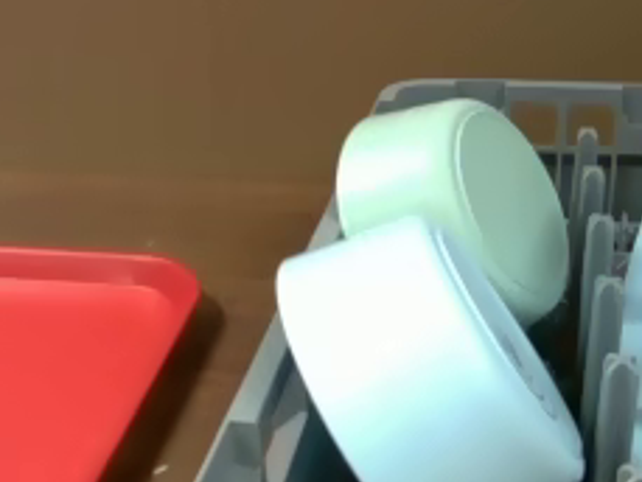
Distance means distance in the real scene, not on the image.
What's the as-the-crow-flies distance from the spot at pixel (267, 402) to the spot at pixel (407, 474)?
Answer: 4.9cm
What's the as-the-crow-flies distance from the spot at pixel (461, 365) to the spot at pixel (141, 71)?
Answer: 45.1cm
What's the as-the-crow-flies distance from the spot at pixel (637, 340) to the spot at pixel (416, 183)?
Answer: 12.2cm
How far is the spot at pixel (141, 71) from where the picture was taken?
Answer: 63.6cm
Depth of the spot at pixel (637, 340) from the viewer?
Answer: 37.9cm
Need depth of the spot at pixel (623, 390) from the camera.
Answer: 28.6cm
